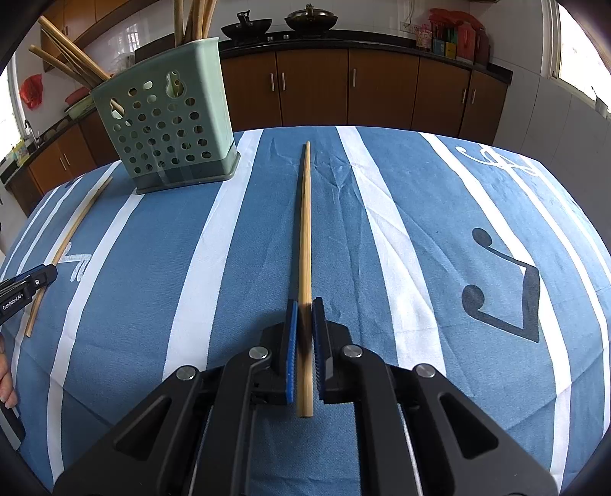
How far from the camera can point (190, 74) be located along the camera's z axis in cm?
13.5

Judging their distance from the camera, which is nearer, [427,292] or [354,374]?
[354,374]

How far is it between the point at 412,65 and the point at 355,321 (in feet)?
4.757

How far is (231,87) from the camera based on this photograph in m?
1.040

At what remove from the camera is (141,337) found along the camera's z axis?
11.9 cm

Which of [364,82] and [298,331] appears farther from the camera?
[364,82]

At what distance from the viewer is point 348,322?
12.6 cm

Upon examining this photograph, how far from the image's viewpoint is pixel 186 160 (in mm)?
205

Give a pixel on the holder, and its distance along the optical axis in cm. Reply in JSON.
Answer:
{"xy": [167, 126], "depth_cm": 17.1}

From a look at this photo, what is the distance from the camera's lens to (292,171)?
0.228m

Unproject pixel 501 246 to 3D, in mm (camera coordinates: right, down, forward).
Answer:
(175, -1, 156)

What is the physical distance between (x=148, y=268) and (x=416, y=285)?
19.5 centimetres

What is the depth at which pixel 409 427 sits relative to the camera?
4.9 centimetres

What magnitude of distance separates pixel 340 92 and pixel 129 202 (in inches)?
49.61

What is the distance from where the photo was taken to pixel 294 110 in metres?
1.179

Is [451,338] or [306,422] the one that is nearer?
[306,422]

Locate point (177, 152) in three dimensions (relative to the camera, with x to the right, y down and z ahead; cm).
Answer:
(-12.7, -9.5, 19.5)

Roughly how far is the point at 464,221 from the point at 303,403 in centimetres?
19.3
